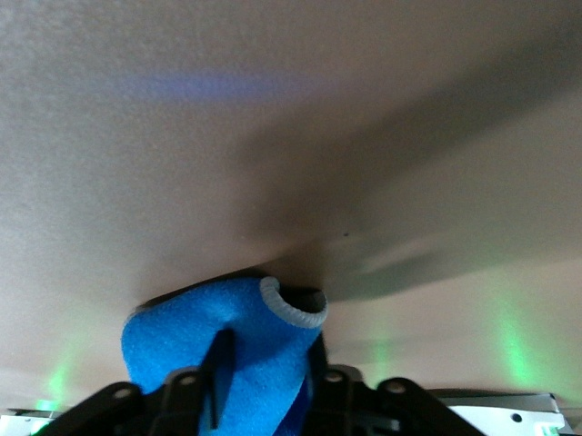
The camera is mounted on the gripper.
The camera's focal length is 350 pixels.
Any idea how far pixel (291,177) is from pixel (124,65), in millimetres? Tell me briefly.
They're about 47 millimetres apart.

How far away does pixel (437,214) sit from the point where this was shot, in millimetres? Tell me briefly.
Pixel (437,214) sits about 107 millimetres away.

Please tell me the depth of pixel (227,174) as seen from the camera. Measure in millimetres. Tell me briefly.
97 millimetres.

What's the spatial distance between pixel (534,366) and pixel (551,42), in millimetres? Tell me briefly.
Estimated: 260 millimetres.

distance camera pixel (551,42)
Measure in millimetres. Tell me briefly.
63 millimetres or so.

Pixel (311,173) closer than pixel (534,366)? Reply YES or NO.
YES

Judging from the image, how far is pixel (311,173) from pixel (227,174), in millimetres? Tell me briefly.
approx 23 millimetres

What's the distance from my viewpoint to pixel (124,65), in millimetres? Tell me briefly.
Around 72 millimetres.

